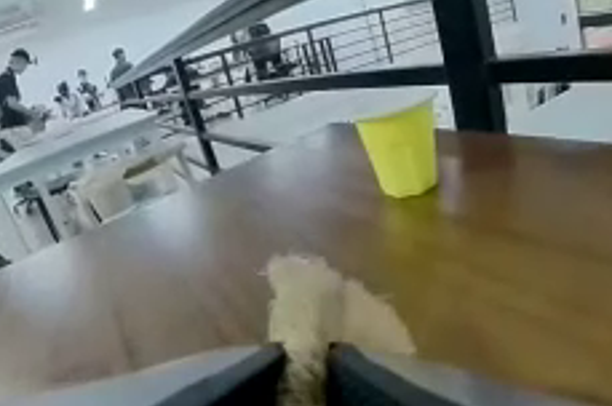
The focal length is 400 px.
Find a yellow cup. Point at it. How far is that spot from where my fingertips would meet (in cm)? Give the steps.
Where the fingertips would meet: at (281, 339), depth ~ 10.7 cm
Yellow cup: at (402, 137), depth ~ 30.2 cm
Forward = object depth - fingertip depth = 30.2 - 10.7 = 19.5 cm
Right of the fingertips ~ 8.0 cm
Down from the fingertips ~ -6.2 cm
Total distance = sqrt(forward**2 + right**2 + down**2) = sqrt(19.5**2 + 8.0**2 + (-6.2)**2) = 22.0 cm
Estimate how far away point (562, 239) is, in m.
0.210
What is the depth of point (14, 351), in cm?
24.4
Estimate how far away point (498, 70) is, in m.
0.460
